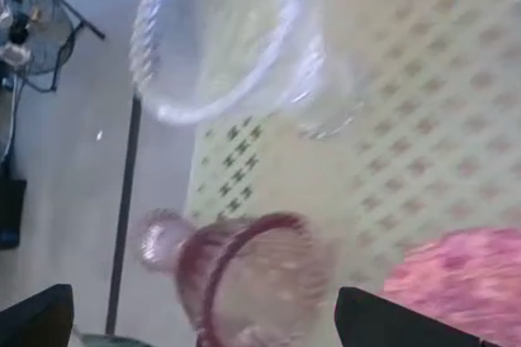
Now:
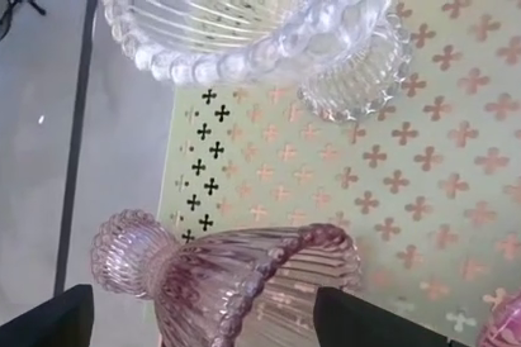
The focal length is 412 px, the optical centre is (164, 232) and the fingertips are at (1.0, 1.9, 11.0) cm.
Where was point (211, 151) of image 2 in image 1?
[224, 163]
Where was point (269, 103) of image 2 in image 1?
[267, 125]
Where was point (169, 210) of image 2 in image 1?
[194, 209]
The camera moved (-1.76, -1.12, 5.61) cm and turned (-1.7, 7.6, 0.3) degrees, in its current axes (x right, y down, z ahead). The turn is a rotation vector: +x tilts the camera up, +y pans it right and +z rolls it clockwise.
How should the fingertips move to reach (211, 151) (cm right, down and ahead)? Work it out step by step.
Match in image 1: (224, 163)
Lens distortion: small
Corrected for the turn = (224, 163) rotated by (1.7, -7.6, -0.3) degrees = (169, 151)
Parallax in x = 169 − 211 = -42 px
Pixels from centre = 169 − 164 = 5 px
Depth = (focal length × move right − pixels from centre × move ahead) / parallax = (412 × (-1.76) − 5 × 5.61) / (-42) = (-725.12 − 28.05) / (-42) = -753.17 / (-42) = 17.9 cm
Right of the camera = (x − centre x) × depth / focal length = (211 − 164) × 17.9 / 412 = 2.0 cm
Down from the camera = (y − centre y) × depth / focal length = (151 − 232) × 17.9 / 412 = -3.5 cm
From the fingertips = (right, down, depth) − fingertips = (2.0, -3.5, 17.9) − (1.0, 1.9, 11.0) = (1.0, -5.4, 6.9) cm
Between the fingers? no
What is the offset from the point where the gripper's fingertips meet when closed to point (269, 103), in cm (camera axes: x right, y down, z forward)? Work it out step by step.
Match in image 1: (267, 125)
Lens distortion: small
Corrected for the turn = (267, 125) rotated by (1.7, -7.6, -0.3) degrees = (210, 114)
Parallax in x = 210 − 269 = -59 px
Pixels from centre = 210 − 164 = 46 px
Depth = (focal length × move right − pixels from centre × move ahead) / parallax = (412 × (-1.76) − 46 × 5.61) / (-59) = (-725.12 − 258.06) / (-59) = -983.18 / (-59) = 16.7 cm
Right of the camera = (x − centre x) × depth / focal length = (269 − 164) × 16.7 / 412 = 4.3 cm
Down from the camera = (y − centre y) × depth / focal length = (103 − 232) × 16.7 / 412 = -5.2 cm
From the fingertips = (right, down, depth) − fingertips = (4.3, -5.2, 16.7) − (1.0, 1.9, 11.0) = (3.3, -7.1, 5.7) cm
Between the fingers? no
